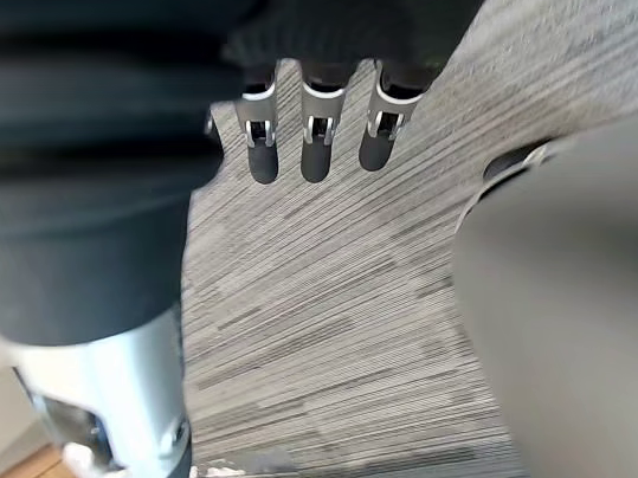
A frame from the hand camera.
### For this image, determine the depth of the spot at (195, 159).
6.1 centimeters

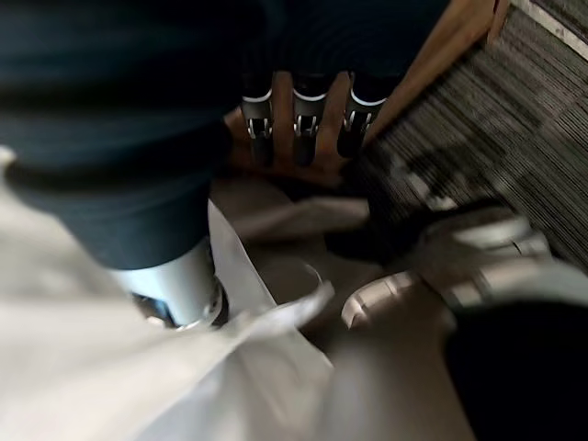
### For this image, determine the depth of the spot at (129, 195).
6.2 centimeters

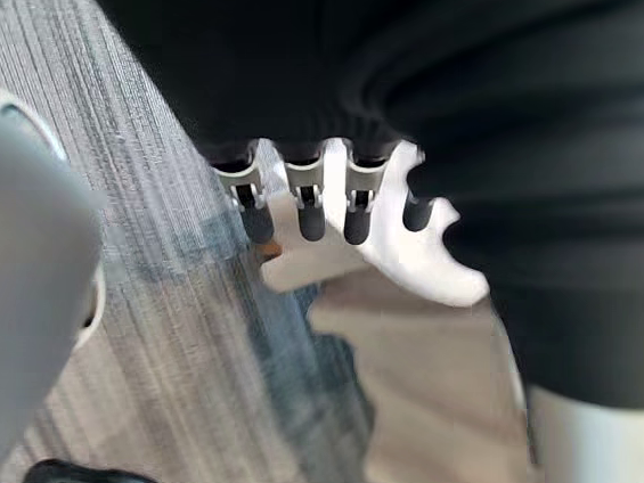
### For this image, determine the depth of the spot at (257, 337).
70.4 centimeters

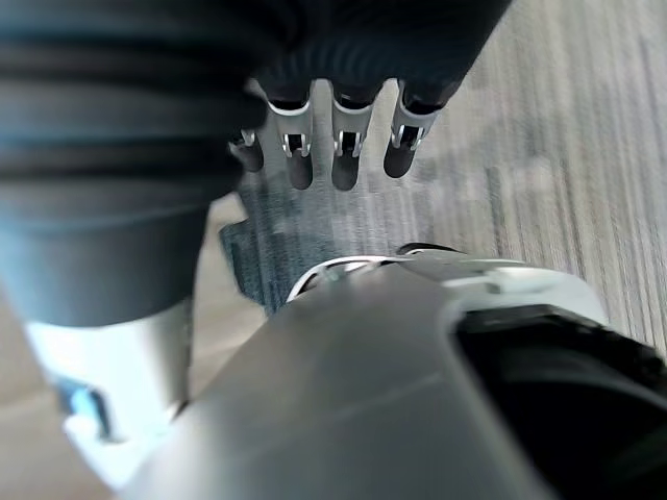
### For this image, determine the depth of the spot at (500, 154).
57.1 centimeters

